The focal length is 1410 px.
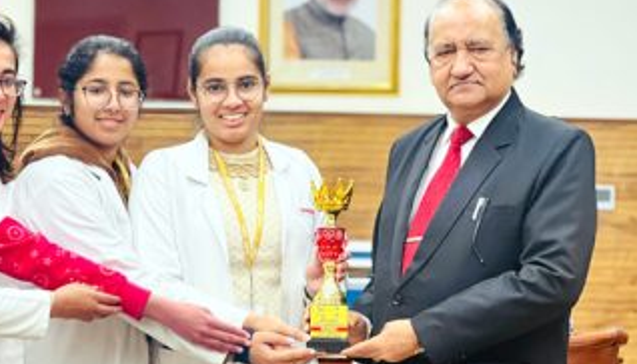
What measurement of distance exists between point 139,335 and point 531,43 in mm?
4189

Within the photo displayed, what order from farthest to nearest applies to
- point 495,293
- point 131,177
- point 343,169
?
1. point 343,169
2. point 131,177
3. point 495,293

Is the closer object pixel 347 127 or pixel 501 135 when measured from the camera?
pixel 501 135

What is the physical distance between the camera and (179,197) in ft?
9.55

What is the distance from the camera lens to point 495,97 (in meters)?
2.71

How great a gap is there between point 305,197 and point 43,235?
0.58m

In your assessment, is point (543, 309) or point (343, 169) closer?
point (543, 309)

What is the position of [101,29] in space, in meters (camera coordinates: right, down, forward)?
(-0.99, -0.70, 6.40)

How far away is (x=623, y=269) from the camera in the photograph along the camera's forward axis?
6.82m

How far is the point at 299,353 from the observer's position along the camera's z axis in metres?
2.76

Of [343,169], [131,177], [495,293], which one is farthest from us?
[343,169]

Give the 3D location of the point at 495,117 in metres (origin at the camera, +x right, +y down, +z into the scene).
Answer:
(0.33, -0.12, 2.72)

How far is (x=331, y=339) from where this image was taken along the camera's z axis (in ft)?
9.08

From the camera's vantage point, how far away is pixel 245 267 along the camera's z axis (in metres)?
2.93

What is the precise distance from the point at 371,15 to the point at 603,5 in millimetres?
1086

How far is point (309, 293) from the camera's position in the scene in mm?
3018

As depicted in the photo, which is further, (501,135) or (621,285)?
(621,285)

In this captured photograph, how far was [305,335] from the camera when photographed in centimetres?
285

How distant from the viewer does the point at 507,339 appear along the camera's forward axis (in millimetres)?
2575

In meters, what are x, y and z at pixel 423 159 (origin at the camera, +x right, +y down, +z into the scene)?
(0.21, -0.05, 2.83)

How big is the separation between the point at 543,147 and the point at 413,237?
0.99 feet

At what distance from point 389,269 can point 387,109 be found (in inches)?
153

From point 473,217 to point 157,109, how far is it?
3.96 m
